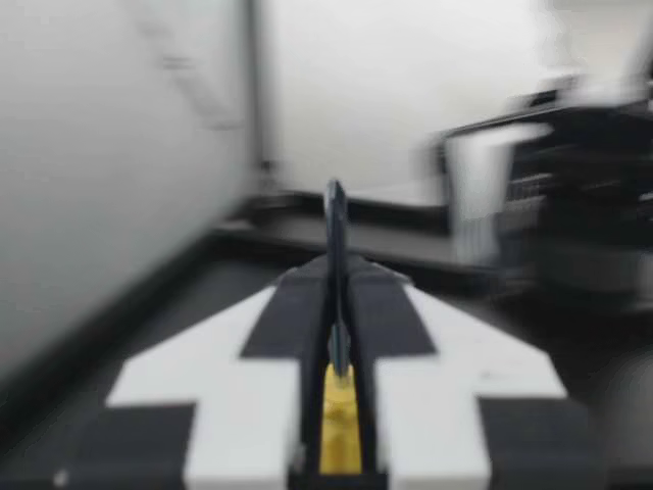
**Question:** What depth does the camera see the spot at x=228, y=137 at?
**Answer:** 32.5in.

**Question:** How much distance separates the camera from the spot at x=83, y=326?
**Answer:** 23.4in.

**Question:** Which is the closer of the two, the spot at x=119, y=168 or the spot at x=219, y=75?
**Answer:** The spot at x=119, y=168.

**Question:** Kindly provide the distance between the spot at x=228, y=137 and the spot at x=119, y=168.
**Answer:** 8.7in.

